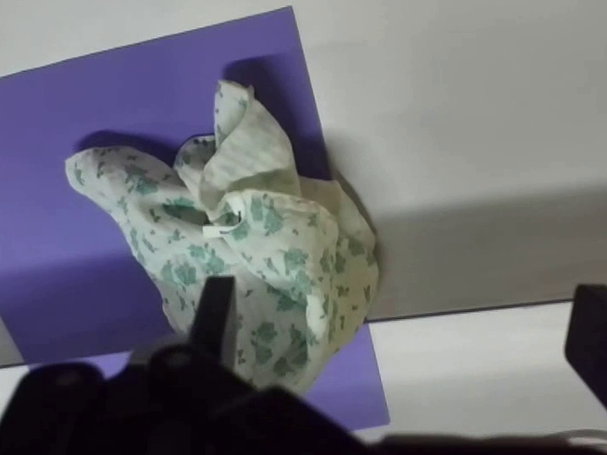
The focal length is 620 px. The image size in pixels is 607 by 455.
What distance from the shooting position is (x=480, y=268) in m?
0.43

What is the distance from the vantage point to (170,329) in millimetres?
452

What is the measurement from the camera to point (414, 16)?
358mm

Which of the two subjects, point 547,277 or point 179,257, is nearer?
point 179,257

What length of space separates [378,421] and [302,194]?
0.21 metres

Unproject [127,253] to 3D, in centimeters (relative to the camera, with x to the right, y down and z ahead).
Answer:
(-12.1, 1.8, 42.4)

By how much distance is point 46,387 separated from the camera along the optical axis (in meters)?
0.10

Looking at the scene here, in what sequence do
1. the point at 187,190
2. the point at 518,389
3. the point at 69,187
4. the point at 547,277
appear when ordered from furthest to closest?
1. the point at 518,389
2. the point at 547,277
3. the point at 69,187
4. the point at 187,190

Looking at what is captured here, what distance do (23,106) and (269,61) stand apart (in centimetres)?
15.5

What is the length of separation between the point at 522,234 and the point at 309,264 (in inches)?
6.57

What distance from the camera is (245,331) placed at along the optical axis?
15.12 inches

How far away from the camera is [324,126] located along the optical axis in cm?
38.6

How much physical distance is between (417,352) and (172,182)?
0.726 feet

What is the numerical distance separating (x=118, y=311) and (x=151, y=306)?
0.03 meters

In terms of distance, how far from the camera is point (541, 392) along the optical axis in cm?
47.9

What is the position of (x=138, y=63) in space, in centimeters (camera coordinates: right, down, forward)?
(-9.8, -9.8, 36.9)

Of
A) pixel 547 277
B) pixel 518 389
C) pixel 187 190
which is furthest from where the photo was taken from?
pixel 518 389

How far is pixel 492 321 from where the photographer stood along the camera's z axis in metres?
0.45

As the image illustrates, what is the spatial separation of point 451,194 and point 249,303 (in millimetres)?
149

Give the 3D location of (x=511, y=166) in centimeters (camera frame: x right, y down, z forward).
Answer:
(13.2, -3.9, 39.9)

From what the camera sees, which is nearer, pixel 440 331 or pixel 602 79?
pixel 602 79

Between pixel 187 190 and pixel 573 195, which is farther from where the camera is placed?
pixel 573 195

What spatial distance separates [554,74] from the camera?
37.3cm
